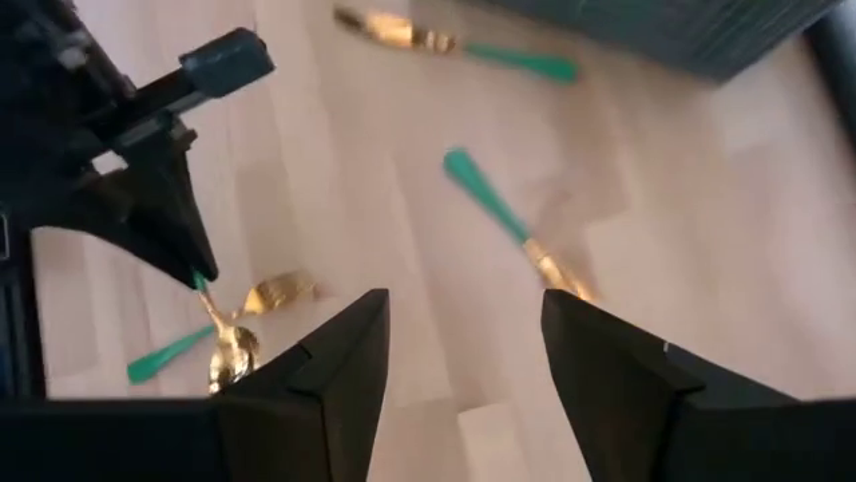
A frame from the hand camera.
**Question:** Find the left/right offset of the fork at 508,229 relative to the tips of the gripper.
**Answer:** Roughly 2.4 inches right for the fork at 508,229.

**Question:** Work out how far the fork at 508,229 is from the camera's viewpoint.
**Answer:** Around 14.6 inches.

